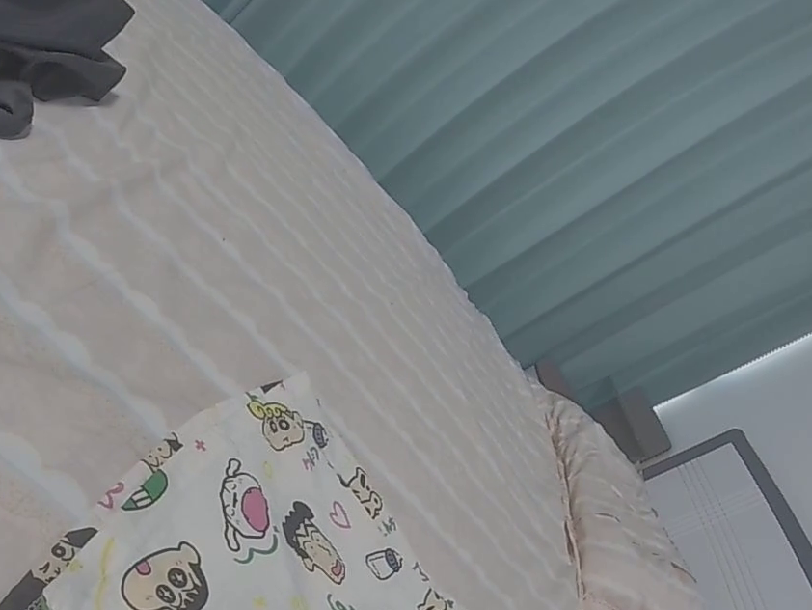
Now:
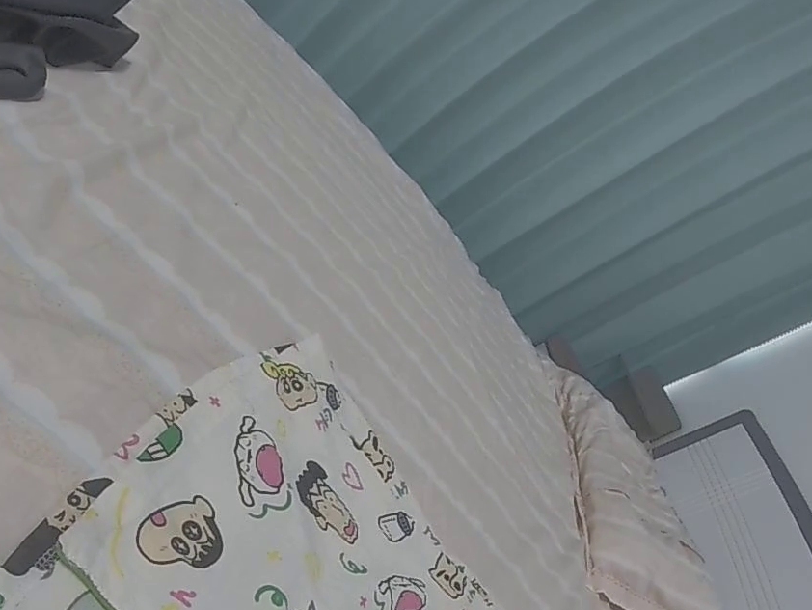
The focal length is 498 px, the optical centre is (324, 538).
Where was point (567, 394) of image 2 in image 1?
[557, 418]
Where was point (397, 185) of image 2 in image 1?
[386, 214]
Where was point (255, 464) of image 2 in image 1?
[240, 508]
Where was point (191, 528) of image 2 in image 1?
[176, 575]
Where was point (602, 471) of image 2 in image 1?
[592, 495]
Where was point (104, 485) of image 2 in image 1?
[89, 534]
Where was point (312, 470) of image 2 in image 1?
[299, 511]
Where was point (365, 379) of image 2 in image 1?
[352, 415]
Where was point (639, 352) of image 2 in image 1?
[629, 373]
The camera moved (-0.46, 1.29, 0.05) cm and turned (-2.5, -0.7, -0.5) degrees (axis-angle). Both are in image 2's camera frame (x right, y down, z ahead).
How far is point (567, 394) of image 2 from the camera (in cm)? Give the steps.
In image 1: (557, 418)
Lens distortion: too large to triangulate
Depth by eye ≈ 110.8 cm
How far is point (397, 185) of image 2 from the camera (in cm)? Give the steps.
In image 1: (386, 214)
Lens distortion: too large to triangulate
Depth by eye ≈ 85.1 cm
